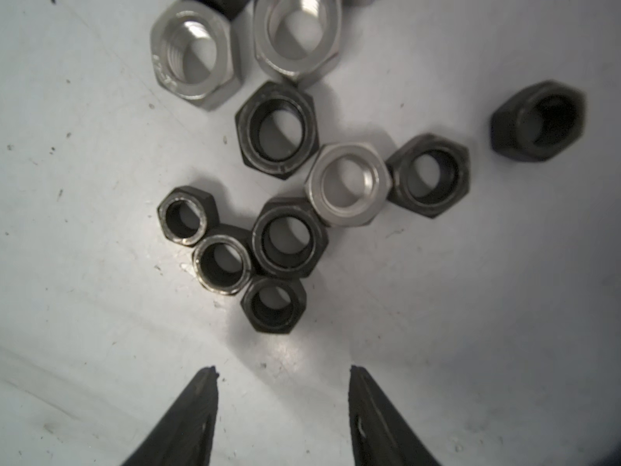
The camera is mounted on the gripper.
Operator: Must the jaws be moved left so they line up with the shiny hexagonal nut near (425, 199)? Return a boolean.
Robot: False
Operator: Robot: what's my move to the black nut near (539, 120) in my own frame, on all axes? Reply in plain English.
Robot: Approximately 0.074 m right, 0.081 m up and 0.020 m forward.
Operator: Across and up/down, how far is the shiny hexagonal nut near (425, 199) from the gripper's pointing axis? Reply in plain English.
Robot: In the tool frame, pointing the fingers straight at the shiny hexagonal nut near (425, 199) calls for a shift of 0.042 m right and 0.061 m up.
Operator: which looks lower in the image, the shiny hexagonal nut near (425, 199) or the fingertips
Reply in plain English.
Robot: The fingertips are lower in the image.
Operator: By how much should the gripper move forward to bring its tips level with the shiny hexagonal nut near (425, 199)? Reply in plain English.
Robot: 0.014 m.
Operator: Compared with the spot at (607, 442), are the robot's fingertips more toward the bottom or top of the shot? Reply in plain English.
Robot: The robot's fingertips are nearer the top of the shot than the spot at (607, 442).
